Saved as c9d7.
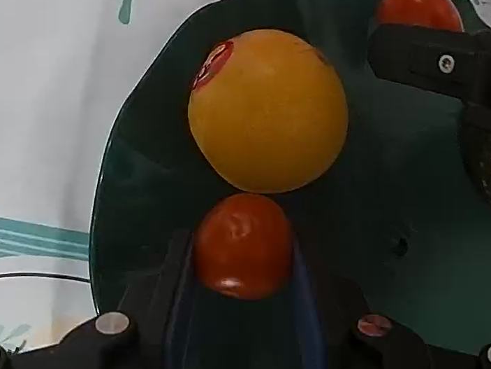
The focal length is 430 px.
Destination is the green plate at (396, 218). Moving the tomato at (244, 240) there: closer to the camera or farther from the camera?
farther
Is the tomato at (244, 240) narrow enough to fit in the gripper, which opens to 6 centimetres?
Yes.
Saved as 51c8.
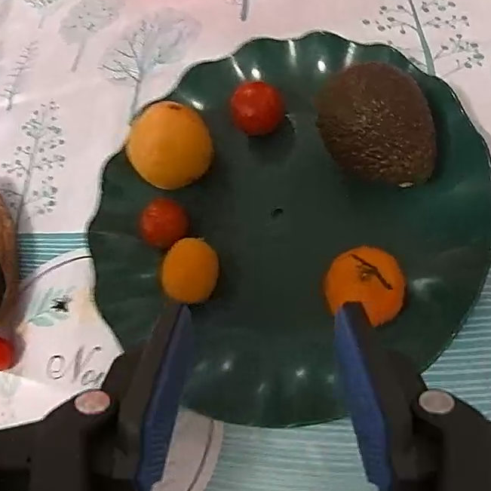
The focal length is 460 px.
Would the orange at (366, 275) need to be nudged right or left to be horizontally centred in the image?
left
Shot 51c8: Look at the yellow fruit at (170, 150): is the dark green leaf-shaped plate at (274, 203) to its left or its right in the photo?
right
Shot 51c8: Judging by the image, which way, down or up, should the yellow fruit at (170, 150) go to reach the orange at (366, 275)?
down
